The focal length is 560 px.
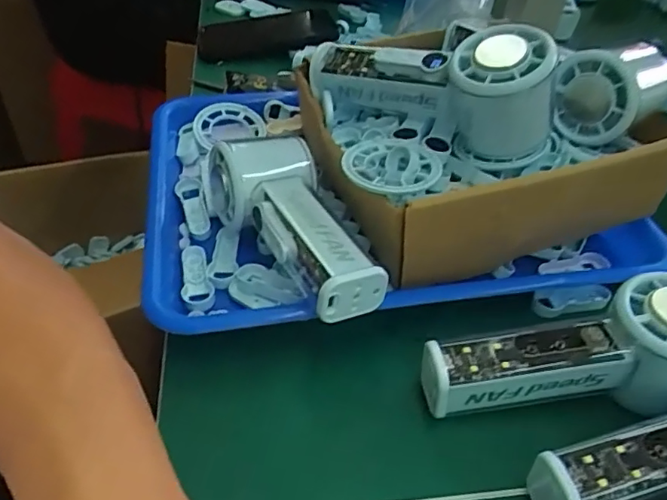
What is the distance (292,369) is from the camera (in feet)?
1.007

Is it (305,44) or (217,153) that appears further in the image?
(305,44)

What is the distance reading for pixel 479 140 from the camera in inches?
14.29

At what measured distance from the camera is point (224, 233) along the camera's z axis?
14.90 inches

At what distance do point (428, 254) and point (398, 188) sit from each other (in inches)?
2.03

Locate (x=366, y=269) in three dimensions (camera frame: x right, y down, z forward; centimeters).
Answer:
(1.7, 1.0, 28.8)

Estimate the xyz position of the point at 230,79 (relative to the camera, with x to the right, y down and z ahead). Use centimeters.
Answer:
(-9.2, -15.3, 50.1)

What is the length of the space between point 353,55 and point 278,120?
0.366 ft

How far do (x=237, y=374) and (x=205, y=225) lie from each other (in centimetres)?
12.0

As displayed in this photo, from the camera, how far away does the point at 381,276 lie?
0.292m

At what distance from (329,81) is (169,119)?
0.518ft

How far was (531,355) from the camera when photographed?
27.9cm

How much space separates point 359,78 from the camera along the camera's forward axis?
1.183 ft

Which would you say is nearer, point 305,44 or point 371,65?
point 371,65

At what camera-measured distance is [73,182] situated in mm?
897

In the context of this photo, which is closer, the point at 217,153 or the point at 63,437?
the point at 63,437

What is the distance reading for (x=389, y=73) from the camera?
1.157 ft

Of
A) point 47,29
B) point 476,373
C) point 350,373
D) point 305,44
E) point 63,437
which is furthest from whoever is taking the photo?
point 47,29

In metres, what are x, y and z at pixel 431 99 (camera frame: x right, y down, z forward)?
(0.060, -0.093, 0.345)

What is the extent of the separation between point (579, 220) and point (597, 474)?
15.9cm

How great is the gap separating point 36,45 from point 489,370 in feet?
3.315

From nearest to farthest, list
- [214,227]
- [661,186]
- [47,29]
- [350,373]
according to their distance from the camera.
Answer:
[350,373] < [661,186] < [214,227] < [47,29]

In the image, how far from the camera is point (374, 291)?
0.298 meters
